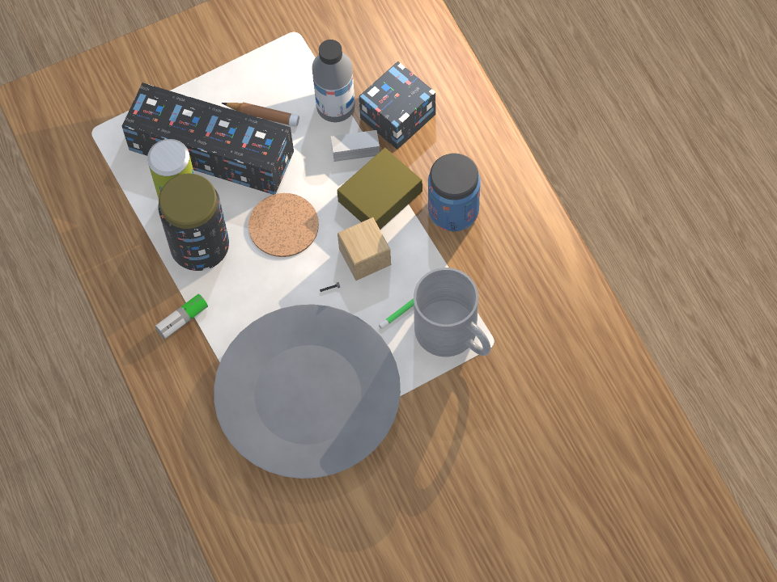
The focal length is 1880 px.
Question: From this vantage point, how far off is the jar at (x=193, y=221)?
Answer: 233 centimetres.

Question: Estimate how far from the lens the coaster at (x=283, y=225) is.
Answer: 247 centimetres.

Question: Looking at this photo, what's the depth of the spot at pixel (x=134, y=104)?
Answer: 248 centimetres.

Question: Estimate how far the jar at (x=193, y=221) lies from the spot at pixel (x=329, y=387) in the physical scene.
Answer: 27 centimetres.

